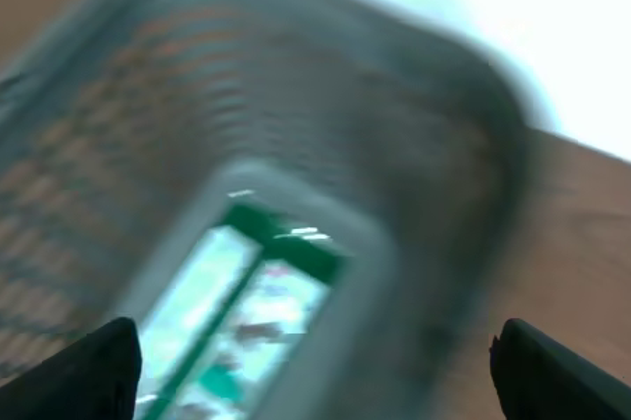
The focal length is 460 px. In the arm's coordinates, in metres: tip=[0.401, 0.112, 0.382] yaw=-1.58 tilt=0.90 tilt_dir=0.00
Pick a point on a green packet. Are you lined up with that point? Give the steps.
Green packet: pixel (228, 324)
Spot straight below the gripper: (313, 387)
Gap right in the image ≈ -0.083 m
Gap up in the image ≈ 0.054 m
Image right, in the arm's axes = (cos(yaw), sin(yaw)) = (cos(-1.58), sin(-1.58)) = (-0.009, -1.000)
Image up, in the arm's axes = (-sin(yaw), cos(yaw)) = (1.000, -0.009)
Move = gap right × image right + gap up × image up = -0.083 × (-0.009, -1.000) + 0.054 × (1.000, -0.009) = (0.055, 0.083) m
Target = tip + move = (0.401, 0.112) + (0.055, 0.083) = (0.456, 0.195) m
Distance to move = √(0.055² + 0.083²) = 0.100 m
Lined up (within 0.02 m)? 0.100 ≥ 0.02, so no
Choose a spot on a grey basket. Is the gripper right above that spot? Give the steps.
Grey basket: pixel (215, 64)
Spot straight below the gripper: (313, 387)
Gap right in the image ≈ -0.086 m
Gap up in the image ≈ 0.248 m
Image right, in the arm's axes = (cos(yaw), sin(yaw)) = (cos(-1.58), sin(-1.58)) = (-0.009, -1.000)
Image up, in the arm's axes = (-sin(yaw), cos(yaw)) = (1.000, -0.009)
Move = gap right × image right + gap up × image up = -0.086 × (-0.009, -1.000) + 0.248 × (1.000, -0.009) = (0.249, 0.084) m
Target = tip + move = (0.401, 0.112) + (0.249, 0.084) = (0.650, 0.196) m
Distance to move = √(0.249² + 0.084²) = 0.263 m
Lined up (within 0.02 m)? 0.263 ≥ 0.02, so no
